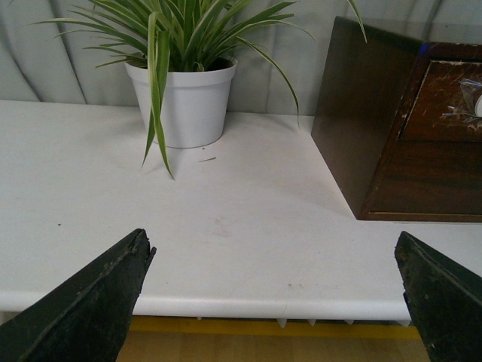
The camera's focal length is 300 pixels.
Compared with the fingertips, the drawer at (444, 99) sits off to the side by 0.190 m to the right.
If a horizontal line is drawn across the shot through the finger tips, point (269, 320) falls below it.
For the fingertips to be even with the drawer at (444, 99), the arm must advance 0.215 m.
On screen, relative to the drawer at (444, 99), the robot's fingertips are lower.
